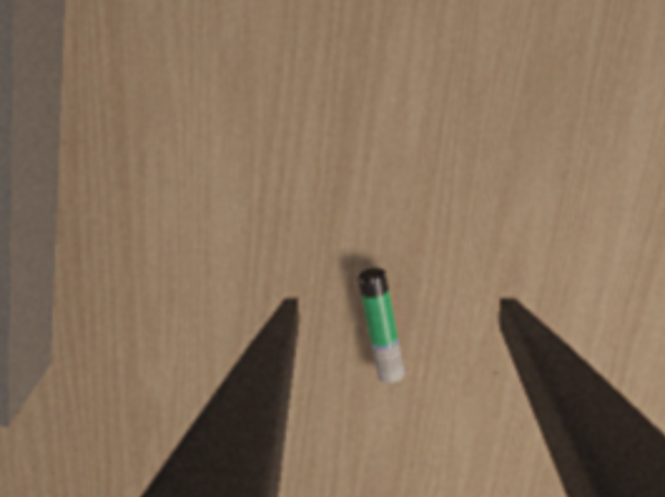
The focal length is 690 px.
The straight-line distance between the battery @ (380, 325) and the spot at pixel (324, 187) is 2.1 inches.
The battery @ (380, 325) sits 9.9 inches from the camera.
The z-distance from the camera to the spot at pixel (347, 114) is 9.0 inches.
